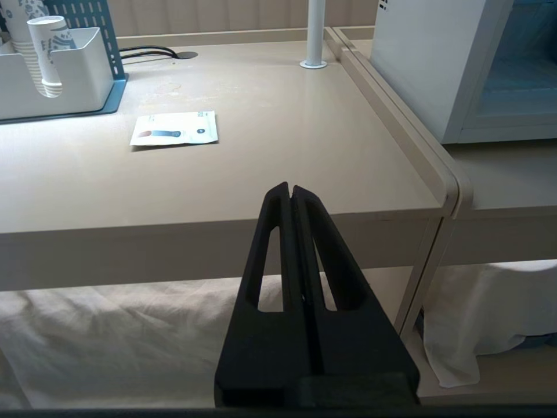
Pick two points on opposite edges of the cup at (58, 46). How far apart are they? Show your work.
Real size ≈ 5.7 cm
Endpoints: (37, 53), (74, 42)
Size in pixels = √((74 - 37)² + (53 - 42)²) = 39 px
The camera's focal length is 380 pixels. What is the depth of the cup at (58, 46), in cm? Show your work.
Depth = focal length × real size / size in pixels = 380 × 5.7 / 39 = 55.5 cm
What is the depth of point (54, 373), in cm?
74.0
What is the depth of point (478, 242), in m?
0.46
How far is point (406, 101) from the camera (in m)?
0.58
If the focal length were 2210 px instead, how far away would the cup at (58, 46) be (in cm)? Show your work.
Depth = focal length × real size / size in pixels = 2210 × 5.7 / 39 = 323.0 cm
